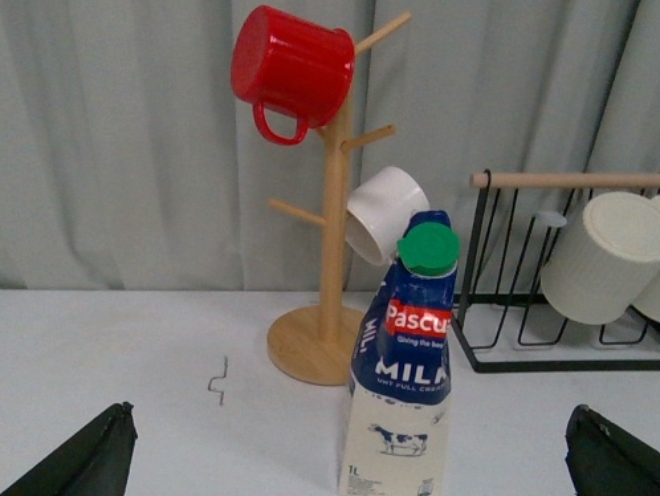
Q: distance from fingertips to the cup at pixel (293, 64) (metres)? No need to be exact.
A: around 0.32 metres
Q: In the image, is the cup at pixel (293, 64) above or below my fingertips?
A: above
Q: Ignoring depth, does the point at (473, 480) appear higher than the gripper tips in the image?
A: no
